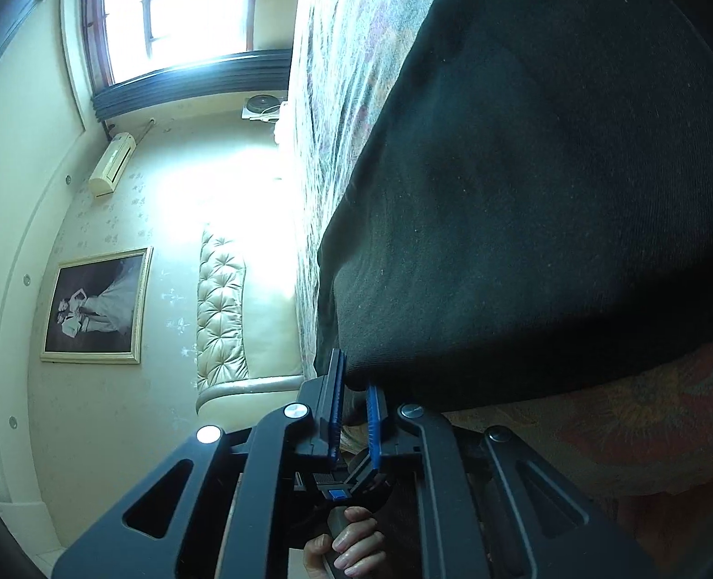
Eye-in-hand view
Operator: Please compute the straight-line distance between pixel (115, 239) and pixel (509, 250). Use metres. Roughly is fine.
Robot: 2.5
Operator: Is pixel (425, 421) nearer to the camera than pixel (124, 180), or the other way round?
Robot: pixel (425, 421)
Operator: Guess how far pixel (193, 243) is from the lens. Use metres. Roughly is fine.
Robot: 1.6
